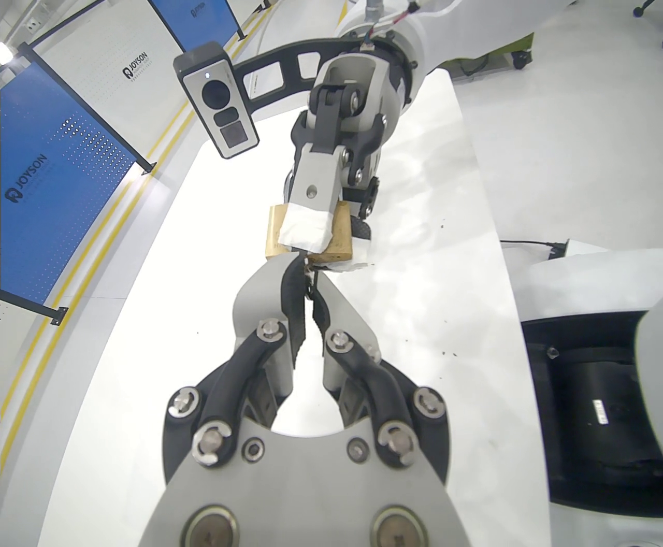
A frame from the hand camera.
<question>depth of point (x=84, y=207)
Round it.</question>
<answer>173 cm</answer>
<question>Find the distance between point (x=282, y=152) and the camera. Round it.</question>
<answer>50 cm</answer>
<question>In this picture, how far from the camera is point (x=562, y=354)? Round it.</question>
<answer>48 cm</answer>
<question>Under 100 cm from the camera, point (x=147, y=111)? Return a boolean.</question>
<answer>false</answer>
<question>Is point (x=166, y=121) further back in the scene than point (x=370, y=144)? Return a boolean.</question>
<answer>true</answer>
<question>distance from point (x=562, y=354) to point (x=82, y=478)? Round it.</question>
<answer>86 cm</answer>
